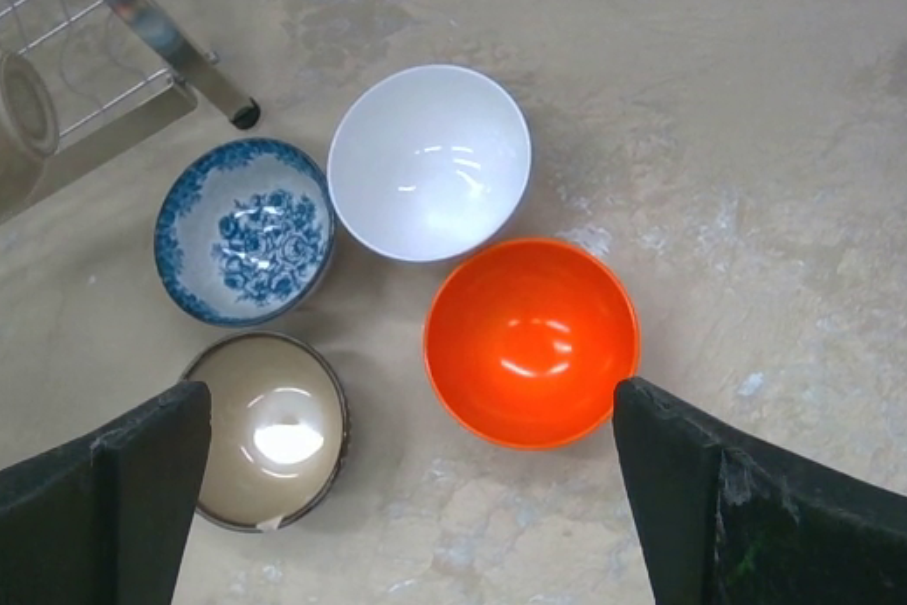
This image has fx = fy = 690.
Operator: Under 19 cm from my fingertips to the blue-and-white bowl at (x=243, y=228)? Reply YES or NO.
Robot: NO
Operator: What's the distance to the brown bowl at (x=263, y=431) from the camera position?
Robot: 43.8 cm
Operator: How far ahead of the fingertips, in the direction they point, is the orange-red bowl at (x=530, y=341)?
Robot: 15.9 cm
